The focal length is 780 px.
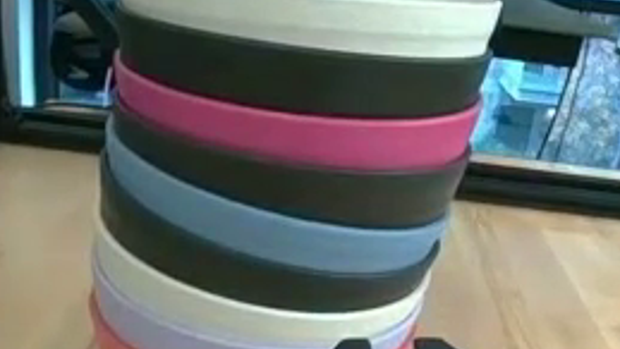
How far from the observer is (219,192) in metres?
0.268

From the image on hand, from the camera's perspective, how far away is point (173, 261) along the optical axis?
282 millimetres

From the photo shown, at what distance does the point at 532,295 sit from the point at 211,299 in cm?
35.7

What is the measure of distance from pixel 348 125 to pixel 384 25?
0.034 m

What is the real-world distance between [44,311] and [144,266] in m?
0.215

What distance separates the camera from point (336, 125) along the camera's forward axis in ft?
0.856

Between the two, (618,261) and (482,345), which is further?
(618,261)

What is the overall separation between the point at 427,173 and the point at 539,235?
447 millimetres

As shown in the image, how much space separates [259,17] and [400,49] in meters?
0.047

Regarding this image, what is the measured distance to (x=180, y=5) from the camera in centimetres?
26.0

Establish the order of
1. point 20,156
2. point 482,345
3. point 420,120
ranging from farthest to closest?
1. point 20,156
2. point 482,345
3. point 420,120

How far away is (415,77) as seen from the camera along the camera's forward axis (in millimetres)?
266

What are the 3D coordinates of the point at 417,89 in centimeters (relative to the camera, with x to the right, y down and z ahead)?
(3.7, -2.8, 26.8)

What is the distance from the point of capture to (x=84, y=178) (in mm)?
701

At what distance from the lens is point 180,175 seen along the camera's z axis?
27.0 cm

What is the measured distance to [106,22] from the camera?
0.743 metres

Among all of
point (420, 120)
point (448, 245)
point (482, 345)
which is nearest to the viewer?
point (420, 120)

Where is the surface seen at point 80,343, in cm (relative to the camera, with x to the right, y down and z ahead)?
(-13.2, 9.7, 44.3)

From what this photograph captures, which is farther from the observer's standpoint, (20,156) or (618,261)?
(20,156)

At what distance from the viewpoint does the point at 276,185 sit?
0.266 m

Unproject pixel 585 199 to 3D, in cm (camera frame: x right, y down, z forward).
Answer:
(27.8, 2.6, 77.9)

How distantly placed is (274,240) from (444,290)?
0.319 meters
